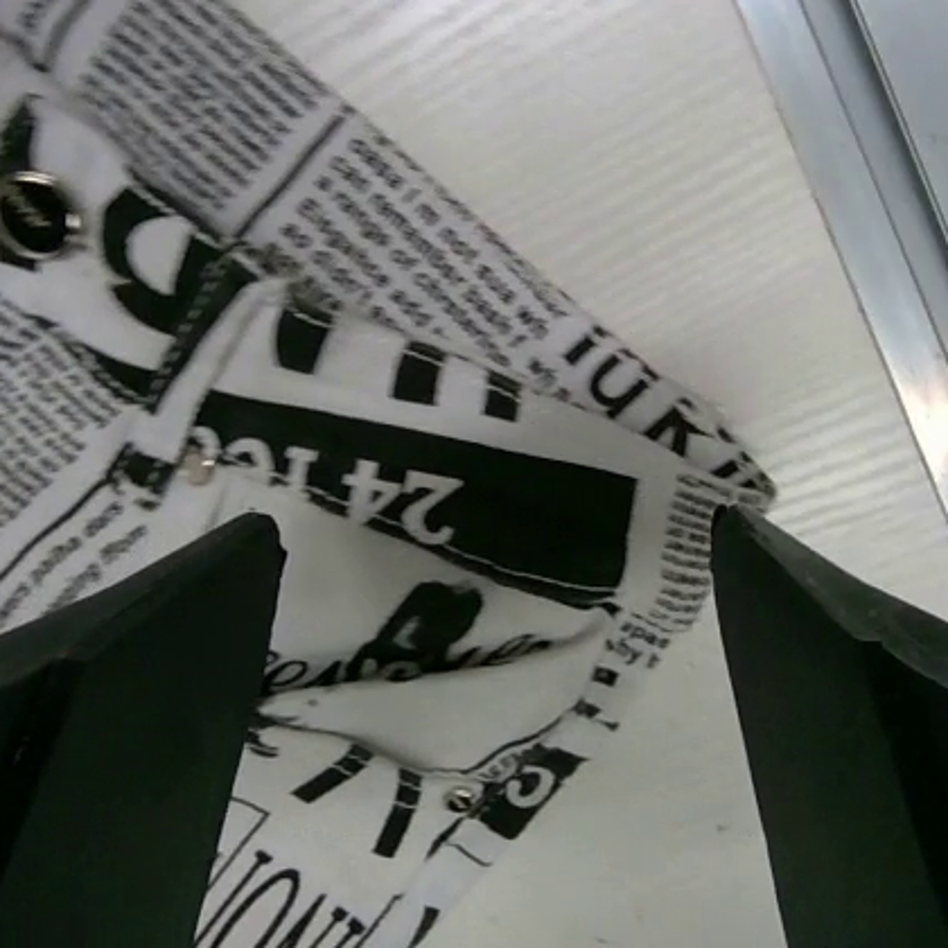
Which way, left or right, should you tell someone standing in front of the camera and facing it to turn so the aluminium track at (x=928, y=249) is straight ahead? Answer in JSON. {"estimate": "left"}
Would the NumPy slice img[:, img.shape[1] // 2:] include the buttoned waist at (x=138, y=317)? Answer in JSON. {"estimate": "no"}
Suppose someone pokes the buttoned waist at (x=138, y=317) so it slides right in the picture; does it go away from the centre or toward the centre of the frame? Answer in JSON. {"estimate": "toward the centre"}
